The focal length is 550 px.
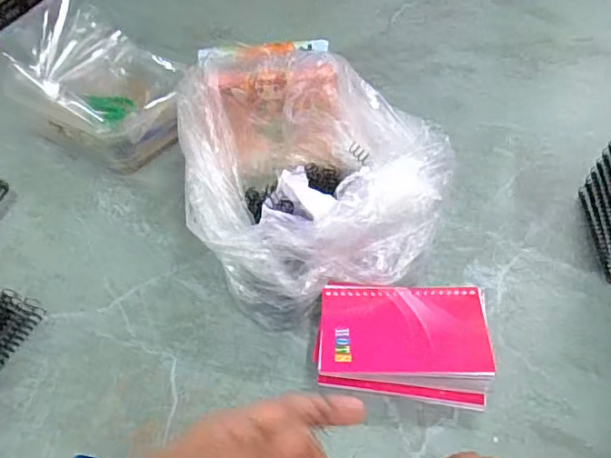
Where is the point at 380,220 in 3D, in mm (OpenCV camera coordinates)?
(61, -7, 449)

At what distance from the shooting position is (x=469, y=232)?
55.7cm

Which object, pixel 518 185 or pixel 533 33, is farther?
pixel 533 33

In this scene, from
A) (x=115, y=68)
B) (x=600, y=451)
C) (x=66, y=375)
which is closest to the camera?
(x=600, y=451)

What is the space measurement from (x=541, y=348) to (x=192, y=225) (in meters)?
0.32

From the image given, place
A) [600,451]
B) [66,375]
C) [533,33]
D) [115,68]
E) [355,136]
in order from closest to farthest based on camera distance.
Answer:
[600,451]
[66,375]
[355,136]
[115,68]
[533,33]

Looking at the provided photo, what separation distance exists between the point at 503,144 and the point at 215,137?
1.134 ft

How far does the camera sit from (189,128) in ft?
1.83

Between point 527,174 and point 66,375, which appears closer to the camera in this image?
point 66,375

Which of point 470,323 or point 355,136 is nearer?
point 470,323

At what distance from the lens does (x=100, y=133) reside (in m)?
0.66

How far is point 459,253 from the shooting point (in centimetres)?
53.5

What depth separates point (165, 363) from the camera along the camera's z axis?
47.2cm

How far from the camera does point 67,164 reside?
68.8 centimetres

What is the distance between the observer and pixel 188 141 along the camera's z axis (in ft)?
1.82

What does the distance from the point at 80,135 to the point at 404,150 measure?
41.0 centimetres

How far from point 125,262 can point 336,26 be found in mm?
572

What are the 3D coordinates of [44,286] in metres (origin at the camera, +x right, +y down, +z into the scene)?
(-0.261, 0.058, 0.549)

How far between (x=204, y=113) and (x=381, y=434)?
35.5 centimetres

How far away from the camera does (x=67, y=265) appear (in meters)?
0.57

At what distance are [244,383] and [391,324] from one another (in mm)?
131

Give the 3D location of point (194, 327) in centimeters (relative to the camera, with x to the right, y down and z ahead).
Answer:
(-10.1, 8.9, 49.9)

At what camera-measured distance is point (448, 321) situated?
446 mm
